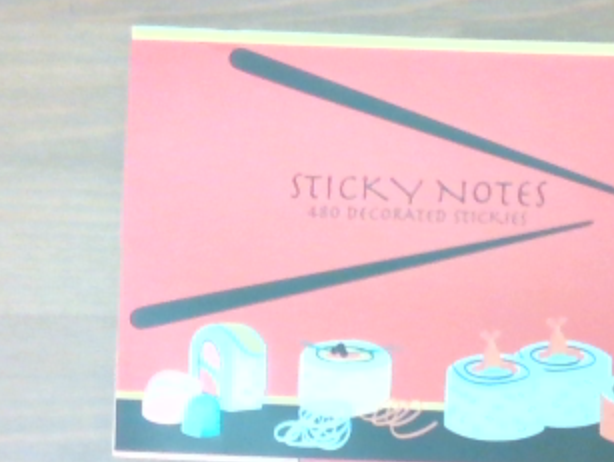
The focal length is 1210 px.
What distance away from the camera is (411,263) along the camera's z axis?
0.363 m

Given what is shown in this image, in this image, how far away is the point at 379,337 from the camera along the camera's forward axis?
36.1 centimetres

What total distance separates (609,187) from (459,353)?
2.64 inches

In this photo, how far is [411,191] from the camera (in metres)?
0.366

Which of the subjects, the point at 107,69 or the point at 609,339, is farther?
the point at 107,69

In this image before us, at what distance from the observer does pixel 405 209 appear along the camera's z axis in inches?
14.39

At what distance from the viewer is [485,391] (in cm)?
35.4

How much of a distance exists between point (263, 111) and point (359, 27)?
4.0 centimetres

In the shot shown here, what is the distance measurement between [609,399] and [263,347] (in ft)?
0.343

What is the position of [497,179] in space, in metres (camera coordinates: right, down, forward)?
(0.057, -0.016, 0.363)

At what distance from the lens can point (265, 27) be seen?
38.2 centimetres

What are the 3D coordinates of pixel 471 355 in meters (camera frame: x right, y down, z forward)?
(0.049, 0.037, 0.357)

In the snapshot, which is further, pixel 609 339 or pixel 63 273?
pixel 63 273

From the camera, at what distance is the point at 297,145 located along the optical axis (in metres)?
0.373

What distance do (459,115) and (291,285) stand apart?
72 mm

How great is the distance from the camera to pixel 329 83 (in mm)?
374

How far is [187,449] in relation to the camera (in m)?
0.368

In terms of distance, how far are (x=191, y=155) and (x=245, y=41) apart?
3.9cm

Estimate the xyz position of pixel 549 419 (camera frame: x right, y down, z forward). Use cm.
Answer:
(7.1, 5.5, 35.0)

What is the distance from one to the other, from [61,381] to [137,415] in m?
0.026
